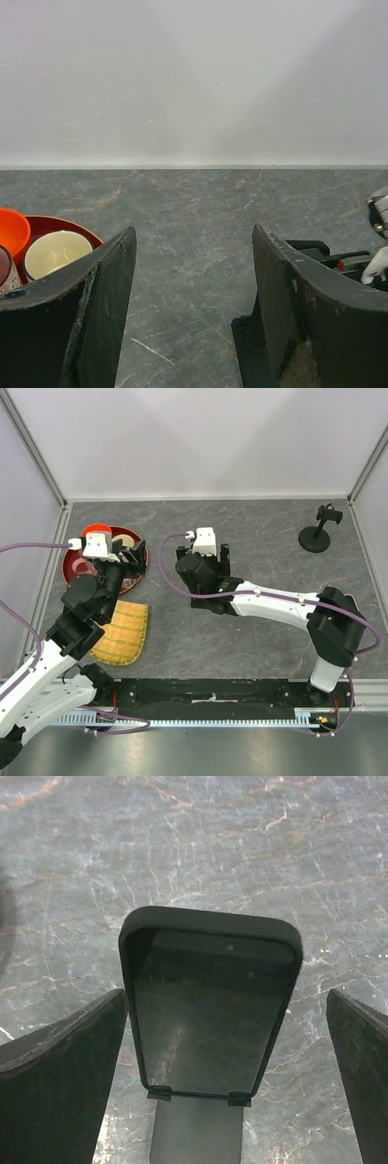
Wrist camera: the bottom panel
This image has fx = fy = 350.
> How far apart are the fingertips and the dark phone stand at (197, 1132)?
Around 17.8 centimeters
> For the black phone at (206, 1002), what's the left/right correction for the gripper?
Left: 1.0 centimeters
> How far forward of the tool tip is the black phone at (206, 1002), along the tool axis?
Around 0.7 centimeters
